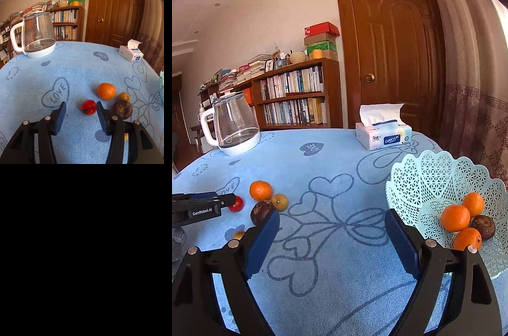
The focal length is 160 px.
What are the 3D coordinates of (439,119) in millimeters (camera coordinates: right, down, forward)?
(766, -373, 1005)

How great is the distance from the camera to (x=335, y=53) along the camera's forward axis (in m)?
1.040

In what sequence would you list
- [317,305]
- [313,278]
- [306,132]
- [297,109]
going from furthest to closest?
[297,109] > [306,132] > [313,278] > [317,305]

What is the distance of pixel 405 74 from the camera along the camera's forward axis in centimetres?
96.5

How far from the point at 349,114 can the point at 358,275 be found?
129.8cm

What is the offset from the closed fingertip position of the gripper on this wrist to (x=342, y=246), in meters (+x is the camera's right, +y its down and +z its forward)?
(0.010, 0.054, 0.039)

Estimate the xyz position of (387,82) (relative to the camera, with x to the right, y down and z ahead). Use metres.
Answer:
(0.370, -0.650, 1.052)

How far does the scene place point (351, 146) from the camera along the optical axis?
394 millimetres

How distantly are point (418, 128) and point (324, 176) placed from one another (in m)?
1.098

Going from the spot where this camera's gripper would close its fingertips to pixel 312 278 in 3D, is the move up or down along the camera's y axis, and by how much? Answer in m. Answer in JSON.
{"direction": "down", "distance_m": 0.077}

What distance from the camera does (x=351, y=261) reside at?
151mm

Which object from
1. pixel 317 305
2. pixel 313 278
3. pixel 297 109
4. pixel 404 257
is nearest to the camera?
pixel 404 257

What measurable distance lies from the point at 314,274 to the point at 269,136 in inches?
18.94

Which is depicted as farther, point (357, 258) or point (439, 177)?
point (439, 177)

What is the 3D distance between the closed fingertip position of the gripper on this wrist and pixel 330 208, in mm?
96

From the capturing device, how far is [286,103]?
4.197 ft

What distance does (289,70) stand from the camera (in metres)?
1.096

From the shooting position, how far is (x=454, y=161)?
0.222 metres

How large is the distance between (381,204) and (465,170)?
6.46 inches

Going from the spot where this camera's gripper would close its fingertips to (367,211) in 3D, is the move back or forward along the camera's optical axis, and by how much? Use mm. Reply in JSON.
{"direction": "forward", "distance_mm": 84}

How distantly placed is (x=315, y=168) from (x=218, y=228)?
0.213m

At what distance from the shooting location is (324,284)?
12.8 centimetres

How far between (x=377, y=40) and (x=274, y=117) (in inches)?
45.82

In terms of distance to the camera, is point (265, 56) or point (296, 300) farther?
point (265, 56)

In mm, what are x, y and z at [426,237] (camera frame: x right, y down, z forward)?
(108, 85, 161)

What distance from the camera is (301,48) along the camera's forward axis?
1053 mm

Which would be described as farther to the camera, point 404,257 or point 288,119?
point 288,119
